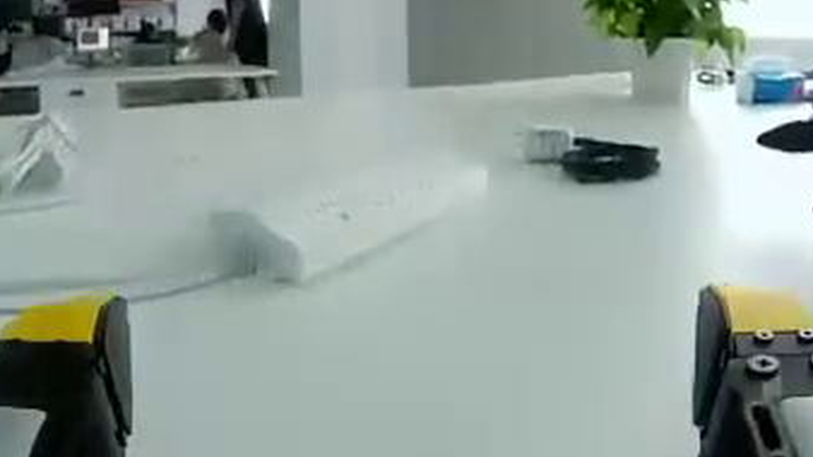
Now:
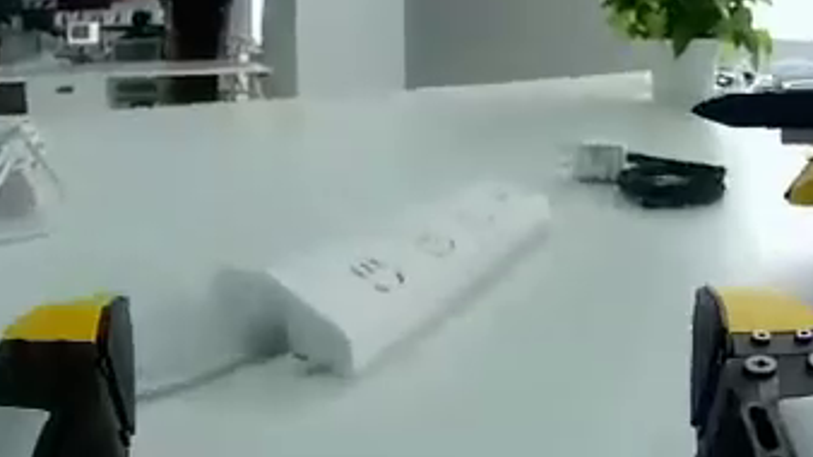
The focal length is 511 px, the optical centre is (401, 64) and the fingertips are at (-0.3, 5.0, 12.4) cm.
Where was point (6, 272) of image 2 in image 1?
[41, 229]
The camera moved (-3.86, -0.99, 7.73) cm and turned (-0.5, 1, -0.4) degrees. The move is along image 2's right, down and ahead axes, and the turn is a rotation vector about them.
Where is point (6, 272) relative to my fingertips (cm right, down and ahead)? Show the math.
In image 1: (41, 229)
Lens distortion: too large to triangulate
Estimated depth ~ 22.1 cm
Right of the camera ~ -24.1 cm
Down from the camera ~ 12.7 cm
Offset = (right, down, depth) - fingertips = (-24.1, 12.7, 22.1) - (-0.3, 5.0, 12.4) = (-23.8, 7.7, 9.7) cm
Between the fingers? no
